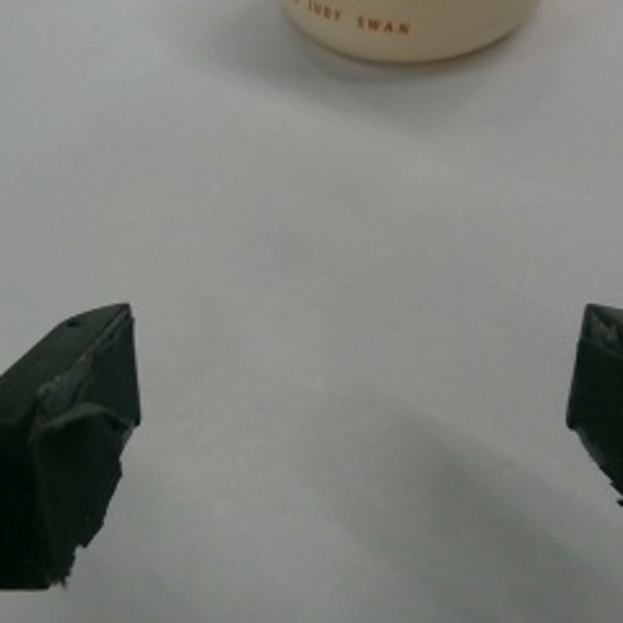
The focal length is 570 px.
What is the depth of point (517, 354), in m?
0.143
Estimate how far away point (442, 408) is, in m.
0.138
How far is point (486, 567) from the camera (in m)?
0.120
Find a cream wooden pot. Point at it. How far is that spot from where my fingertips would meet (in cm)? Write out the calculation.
Where the fingertips would meet: pixel (344, 354), depth ≈ 11.2 cm
Cream wooden pot: pixel (398, 32), depth ≈ 18.3 cm
Forward = object depth - fingertip depth = 18.3 - 11.2 = 7.1 cm
Right of the fingertips ≈ 2.4 cm
Down from the fingertips ≈ -10.0 cm
Total distance = √(forward² + right² + down²) = √(7.1² + 2.4² + (-10.0)²) = 12.5 cm
